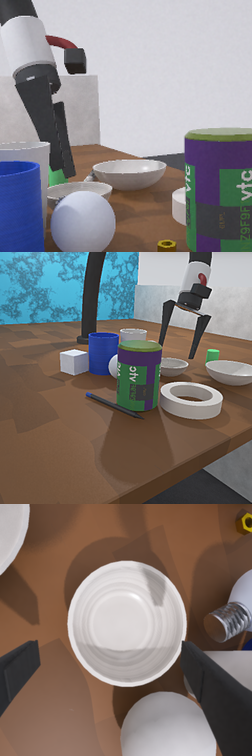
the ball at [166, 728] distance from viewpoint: 14.0 cm
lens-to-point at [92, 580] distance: 15.7 cm
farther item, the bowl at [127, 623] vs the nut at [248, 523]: the nut
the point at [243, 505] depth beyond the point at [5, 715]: 6.4 cm
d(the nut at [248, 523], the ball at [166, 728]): 20.8 cm
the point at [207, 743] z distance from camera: 14.3 cm
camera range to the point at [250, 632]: 23.3 cm
